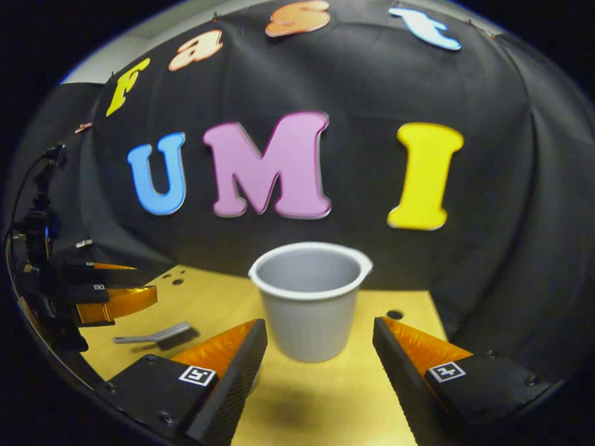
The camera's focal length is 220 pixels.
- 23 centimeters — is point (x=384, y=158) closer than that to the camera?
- No
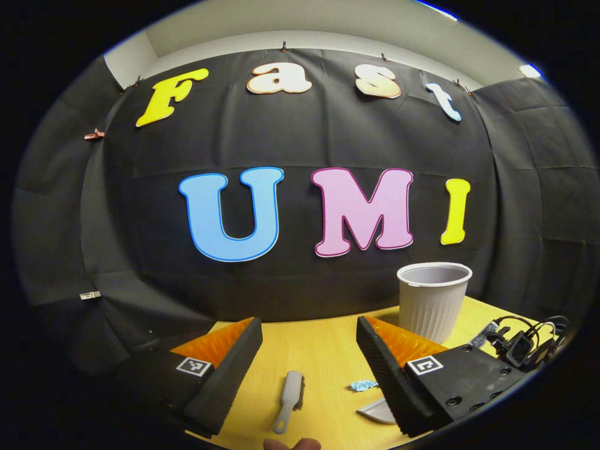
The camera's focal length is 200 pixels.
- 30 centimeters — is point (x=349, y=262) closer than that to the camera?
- No
